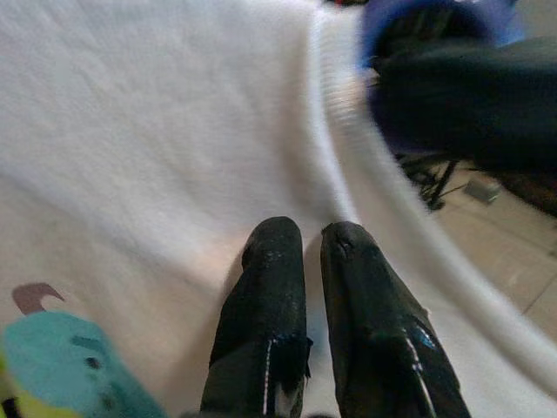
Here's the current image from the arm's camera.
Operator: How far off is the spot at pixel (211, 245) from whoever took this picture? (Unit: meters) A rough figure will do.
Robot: About 0.11 m
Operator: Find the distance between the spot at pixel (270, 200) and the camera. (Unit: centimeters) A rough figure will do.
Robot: About 11 cm
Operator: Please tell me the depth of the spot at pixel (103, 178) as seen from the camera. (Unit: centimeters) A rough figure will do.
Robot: About 12 cm
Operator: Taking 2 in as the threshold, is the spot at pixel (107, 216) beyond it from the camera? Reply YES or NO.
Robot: YES
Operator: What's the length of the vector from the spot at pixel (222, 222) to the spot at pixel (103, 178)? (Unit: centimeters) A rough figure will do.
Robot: About 5 cm
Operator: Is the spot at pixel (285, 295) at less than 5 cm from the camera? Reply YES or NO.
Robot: NO
